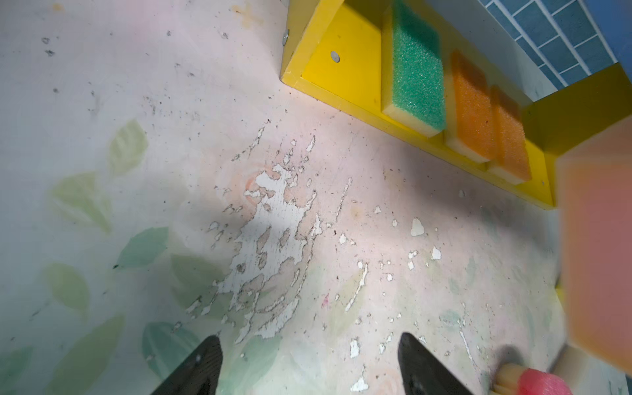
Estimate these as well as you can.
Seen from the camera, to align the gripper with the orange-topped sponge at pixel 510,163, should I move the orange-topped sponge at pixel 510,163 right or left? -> Left
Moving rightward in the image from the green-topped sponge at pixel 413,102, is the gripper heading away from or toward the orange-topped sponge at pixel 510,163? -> Toward
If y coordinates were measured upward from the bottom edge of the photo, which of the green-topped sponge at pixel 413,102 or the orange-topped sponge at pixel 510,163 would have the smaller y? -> The orange-topped sponge
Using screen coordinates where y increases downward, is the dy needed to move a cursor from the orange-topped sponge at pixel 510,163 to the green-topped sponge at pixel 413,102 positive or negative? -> Negative
